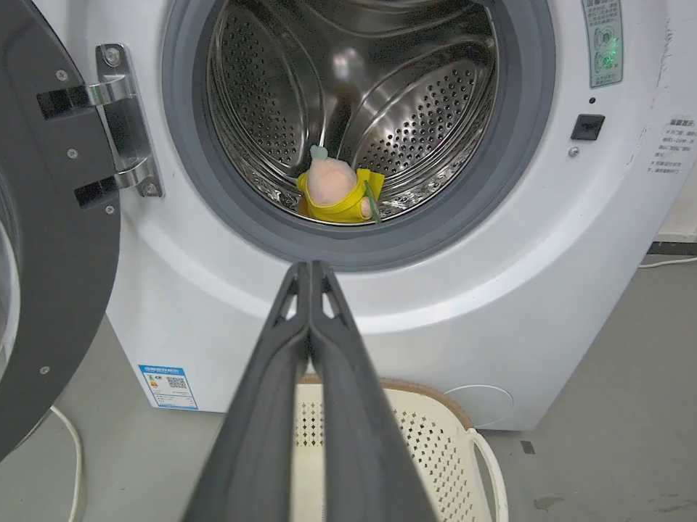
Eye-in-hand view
Prompt: How much distance separates the camera from the surface at (473, 194)?
Response: approx. 363 mm

Prompt: I'm trying to figure out if the surface at (581, 112) or the surface at (382, 299) is closer to the camera. Which?
Response: the surface at (581, 112)

Prompt: Which one is closer up, the surface at (545, 257) or the surface at (414, 438)?
Response: the surface at (545, 257)

Prompt: What's the depth of the surface at (296, 170) in this frame?
Response: approx. 479 mm

Prompt: Depth estimate for the surface at (542, 301), please.
Response: approx. 406 mm

Prompt: Not the pixel distance, the real one: how far is the surface at (581, 112) from the surface at (473, 194)?
Response: approx. 110 mm

